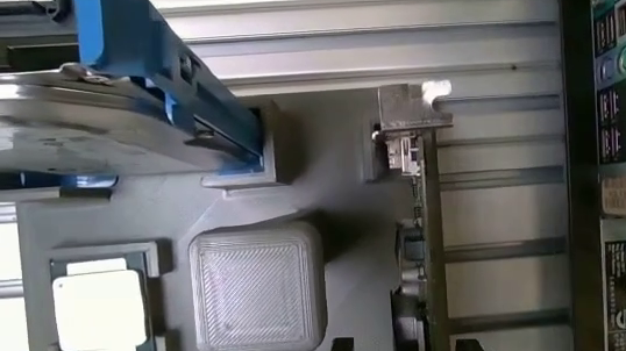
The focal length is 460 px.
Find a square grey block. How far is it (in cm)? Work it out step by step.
Pixel: (255, 289)
Opposite edges: (192, 294), (324, 285)
Span in pixels = √((324 − 192)² + (294 − 285)²) = 132 px
Real span ≈ 2.9 cm
Distance from the camera = focal length × real span / span in pixels = 460 × 2.9 / 132 = 10.1 cm
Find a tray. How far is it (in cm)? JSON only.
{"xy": [349, 206], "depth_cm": 24.3}
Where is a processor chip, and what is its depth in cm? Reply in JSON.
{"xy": [99, 309], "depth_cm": 22.3}
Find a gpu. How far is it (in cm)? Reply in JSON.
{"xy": [426, 274], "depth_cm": 16.3}
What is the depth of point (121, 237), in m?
0.237
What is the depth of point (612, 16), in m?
0.210
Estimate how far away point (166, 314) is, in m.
0.237
